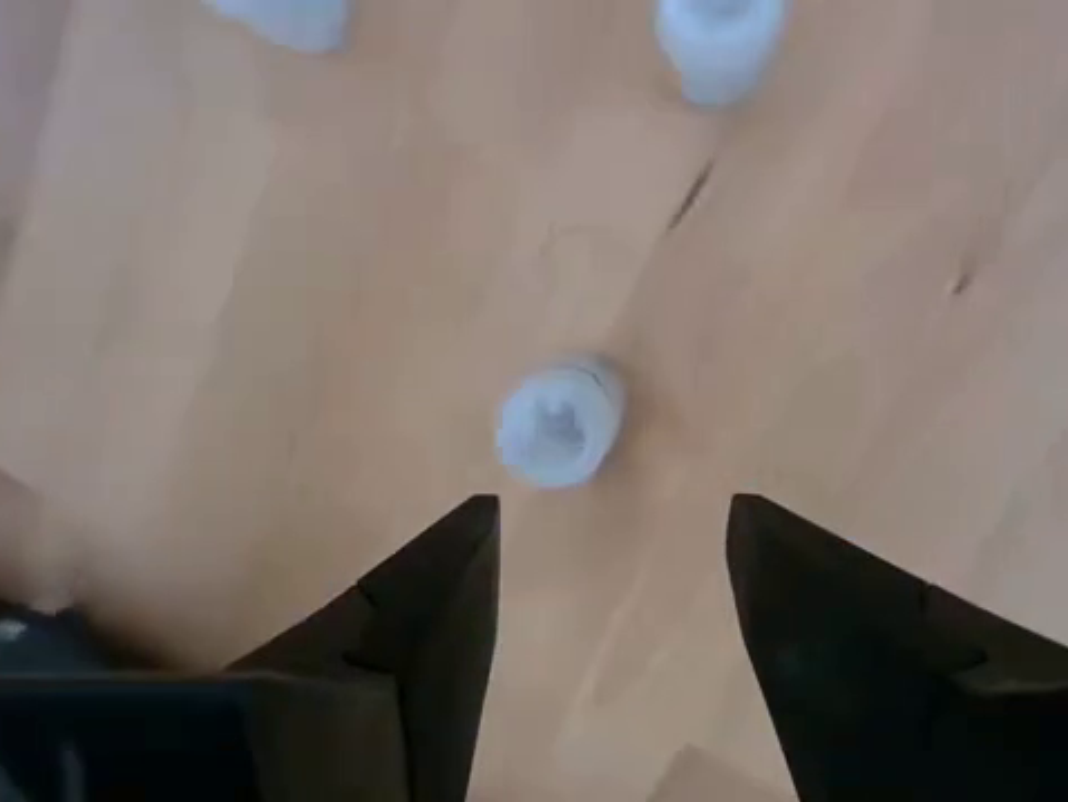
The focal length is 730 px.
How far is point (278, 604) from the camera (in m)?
0.304
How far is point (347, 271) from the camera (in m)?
0.269
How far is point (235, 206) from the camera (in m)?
0.273
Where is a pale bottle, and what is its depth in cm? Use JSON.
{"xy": [559, 423], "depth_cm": 20.3}
